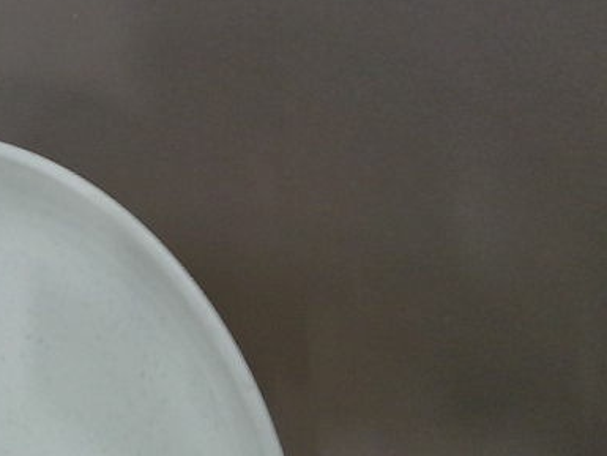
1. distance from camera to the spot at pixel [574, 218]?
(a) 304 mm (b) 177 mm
(b) 177 mm
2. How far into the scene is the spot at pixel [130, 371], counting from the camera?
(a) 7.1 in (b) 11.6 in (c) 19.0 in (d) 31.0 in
(a) 7.1 in
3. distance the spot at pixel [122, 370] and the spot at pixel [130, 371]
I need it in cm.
0.2 cm
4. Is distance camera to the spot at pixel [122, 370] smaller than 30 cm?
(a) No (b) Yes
(b) Yes
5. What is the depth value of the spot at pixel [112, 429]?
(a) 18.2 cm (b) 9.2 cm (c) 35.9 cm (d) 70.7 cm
(a) 18.2 cm
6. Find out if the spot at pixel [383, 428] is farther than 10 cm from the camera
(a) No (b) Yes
(b) Yes
